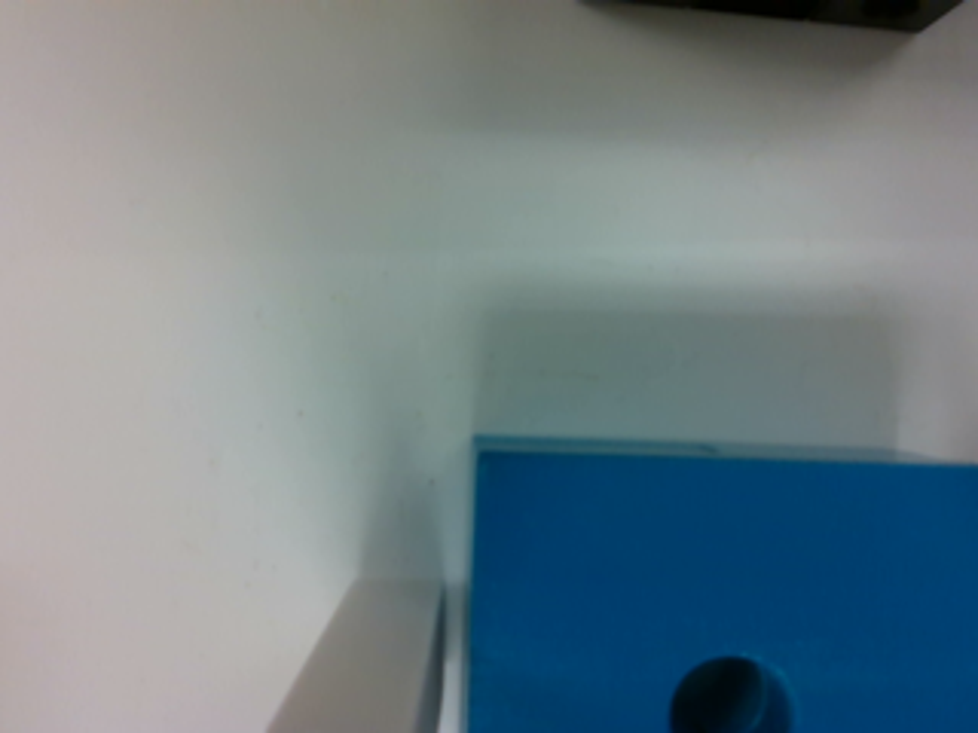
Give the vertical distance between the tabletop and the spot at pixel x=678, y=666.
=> Its height is 0.030 m.
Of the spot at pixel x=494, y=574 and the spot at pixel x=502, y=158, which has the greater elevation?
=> The spot at pixel x=494, y=574 is higher.
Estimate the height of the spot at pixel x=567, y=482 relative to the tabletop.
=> It's 0.030 m up.
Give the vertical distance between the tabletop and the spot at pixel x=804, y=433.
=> It's 0.000 m up.
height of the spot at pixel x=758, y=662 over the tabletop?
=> It's 0.030 m up.
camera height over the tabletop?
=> The camera is at 0.153 m.
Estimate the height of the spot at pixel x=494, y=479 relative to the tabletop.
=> It's 0.030 m up.
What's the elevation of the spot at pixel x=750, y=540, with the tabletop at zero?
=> Its height is 0.030 m.
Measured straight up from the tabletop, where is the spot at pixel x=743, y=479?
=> It's 0.030 m up.
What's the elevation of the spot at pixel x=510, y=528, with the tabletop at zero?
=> Its height is 0.030 m.
